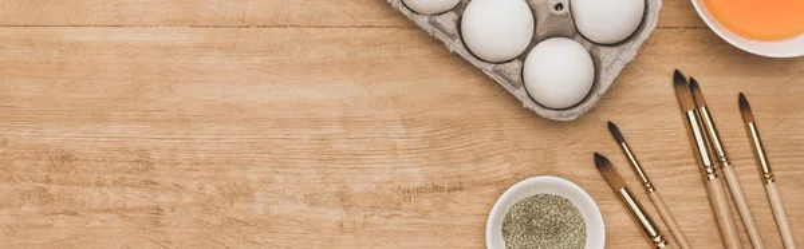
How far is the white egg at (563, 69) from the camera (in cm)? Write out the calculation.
Opposite edges: (522, 73), (595, 73)
Actual span ≈ 6.8 cm
Apparent span = 595 - 522 = 73 px
Focal length ≈ 870 px
Distance from the camera = focal length × actual span / apparent span = 870 × 6.8 / 73 = 81.0 cm
